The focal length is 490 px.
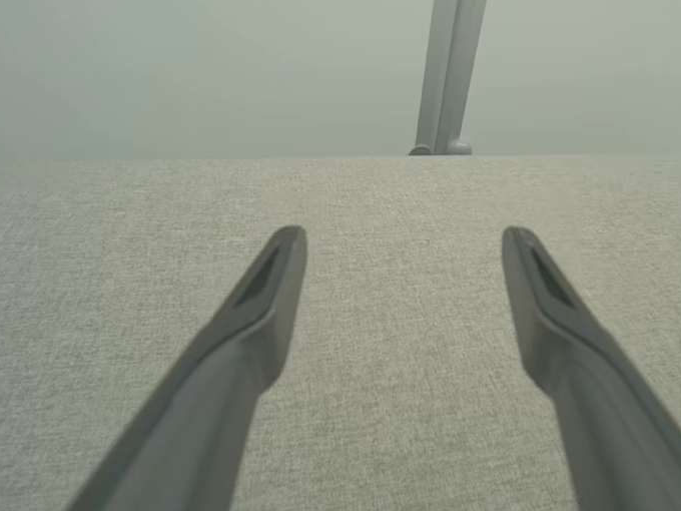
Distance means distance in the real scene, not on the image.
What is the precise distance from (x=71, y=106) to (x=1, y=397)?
0.487 m

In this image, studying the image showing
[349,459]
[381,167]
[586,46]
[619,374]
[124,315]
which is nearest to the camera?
[619,374]

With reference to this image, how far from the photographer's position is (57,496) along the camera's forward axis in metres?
0.162

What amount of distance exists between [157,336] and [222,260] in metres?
0.052

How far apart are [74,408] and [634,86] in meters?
0.750

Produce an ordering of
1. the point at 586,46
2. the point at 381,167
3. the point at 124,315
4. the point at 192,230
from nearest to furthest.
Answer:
the point at 124,315
the point at 192,230
the point at 381,167
the point at 586,46

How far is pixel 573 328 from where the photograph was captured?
0.259 feet

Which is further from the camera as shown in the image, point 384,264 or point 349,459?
point 384,264

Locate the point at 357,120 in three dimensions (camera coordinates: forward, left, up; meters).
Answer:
(0.644, -0.023, 0.181)

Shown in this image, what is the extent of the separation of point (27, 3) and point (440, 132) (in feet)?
1.630

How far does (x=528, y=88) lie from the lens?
0.634 metres

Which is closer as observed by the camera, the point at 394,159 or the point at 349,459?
the point at 349,459

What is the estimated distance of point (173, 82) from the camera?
577 mm

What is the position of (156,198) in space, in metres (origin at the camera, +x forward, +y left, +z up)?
(0.297, 0.108, 0.034)

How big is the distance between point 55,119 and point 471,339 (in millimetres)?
570

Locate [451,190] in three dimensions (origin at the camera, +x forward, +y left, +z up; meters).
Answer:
(0.320, -0.075, 0.043)

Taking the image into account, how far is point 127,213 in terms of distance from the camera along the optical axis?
0.283 metres

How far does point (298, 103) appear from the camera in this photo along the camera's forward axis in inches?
24.29

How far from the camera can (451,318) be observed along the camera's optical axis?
22.4 centimetres

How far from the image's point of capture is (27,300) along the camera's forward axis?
8.88 inches

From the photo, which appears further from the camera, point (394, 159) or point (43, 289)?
point (394, 159)

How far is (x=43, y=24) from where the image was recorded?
517 millimetres

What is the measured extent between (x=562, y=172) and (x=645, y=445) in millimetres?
331
